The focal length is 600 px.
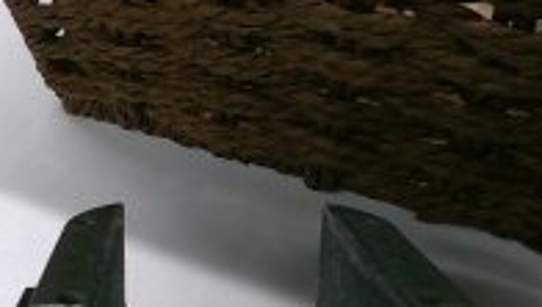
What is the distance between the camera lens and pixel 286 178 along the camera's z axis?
16.1 centimetres

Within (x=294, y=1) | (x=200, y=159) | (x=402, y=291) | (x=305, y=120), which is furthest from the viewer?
(x=200, y=159)

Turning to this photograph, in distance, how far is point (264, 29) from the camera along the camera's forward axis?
128mm

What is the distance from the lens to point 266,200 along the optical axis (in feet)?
0.513

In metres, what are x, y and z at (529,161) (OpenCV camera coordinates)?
(0.050, 0.002, 0.128)

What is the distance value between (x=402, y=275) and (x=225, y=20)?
72 millimetres

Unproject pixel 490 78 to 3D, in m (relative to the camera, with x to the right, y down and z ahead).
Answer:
(0.039, -0.013, 0.117)

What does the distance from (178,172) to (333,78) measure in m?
0.053

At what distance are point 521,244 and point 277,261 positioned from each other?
0.182 ft

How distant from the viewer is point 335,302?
0.302ft

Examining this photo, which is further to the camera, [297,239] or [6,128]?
[6,128]

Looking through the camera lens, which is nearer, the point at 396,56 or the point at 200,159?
the point at 396,56

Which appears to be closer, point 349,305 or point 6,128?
point 349,305

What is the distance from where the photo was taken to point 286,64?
13.3 cm

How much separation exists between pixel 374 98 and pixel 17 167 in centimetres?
10.0

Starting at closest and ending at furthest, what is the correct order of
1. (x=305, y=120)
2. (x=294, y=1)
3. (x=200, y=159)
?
(x=294, y=1), (x=305, y=120), (x=200, y=159)

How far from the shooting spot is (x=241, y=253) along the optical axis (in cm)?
14.7

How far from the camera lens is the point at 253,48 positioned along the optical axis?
0.440ft

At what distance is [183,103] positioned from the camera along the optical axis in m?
0.154

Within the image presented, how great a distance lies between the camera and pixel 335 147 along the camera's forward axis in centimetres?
14.3

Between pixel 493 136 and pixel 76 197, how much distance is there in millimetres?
101

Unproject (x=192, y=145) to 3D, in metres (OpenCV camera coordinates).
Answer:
(-0.022, -0.002, 0.165)

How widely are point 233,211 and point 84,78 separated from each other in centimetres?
5.6
